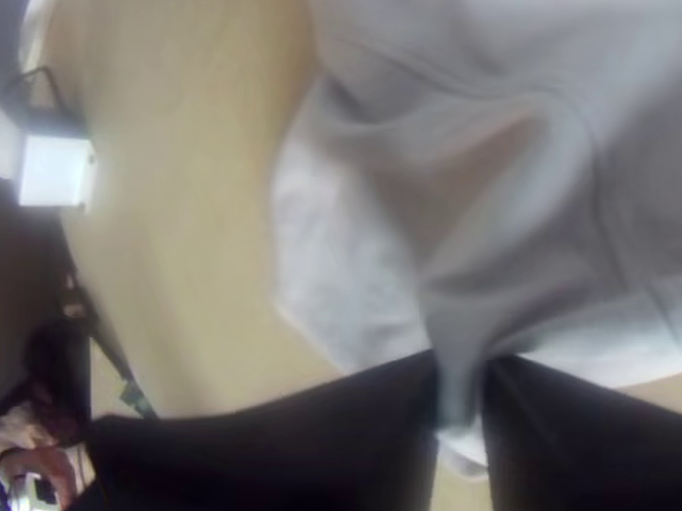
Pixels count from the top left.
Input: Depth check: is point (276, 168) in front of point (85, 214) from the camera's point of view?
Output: Yes.
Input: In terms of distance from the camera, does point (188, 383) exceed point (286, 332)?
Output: Yes.
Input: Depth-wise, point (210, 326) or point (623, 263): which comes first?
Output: Point (623, 263).
